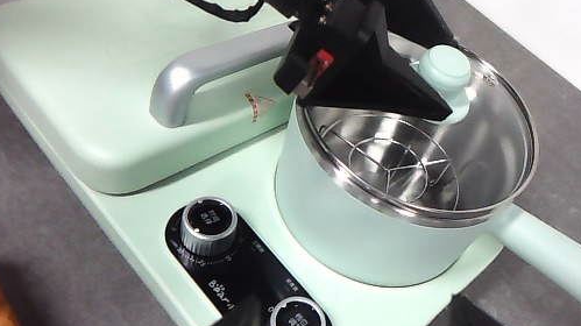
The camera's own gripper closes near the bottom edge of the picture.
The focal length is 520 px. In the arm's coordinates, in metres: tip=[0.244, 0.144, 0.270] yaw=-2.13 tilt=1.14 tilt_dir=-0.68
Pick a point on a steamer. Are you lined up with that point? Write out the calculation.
Steamer: at (356, 213)
Spot straight below the gripper: below the picture
Offset right in the picture: about 0.032 m
Offset up in the picture: about 0.132 m
Picture right, in the arm's axes = (cos(yaw), sin(yaw)) = (cos(-2.13), sin(-2.13)) = (-0.531, -0.848)
Picture up, in the arm's axes = (-sin(yaw), cos(yaw)) = (0.848, -0.531)
Move = offset right * picture right + offset up * picture up = 0.032 * (-0.531, -0.848) + 0.132 * (0.848, -0.531) = (0.095, -0.097) m
Goal = tip + move = (0.244, 0.144) + (0.095, -0.097) = (0.339, 0.047) m
Distance to move = sqrt(0.095^2 + (-0.097)^2) = 0.136 m
Lined up (within 0.02 m)? 0.136 >= 0.02, so no
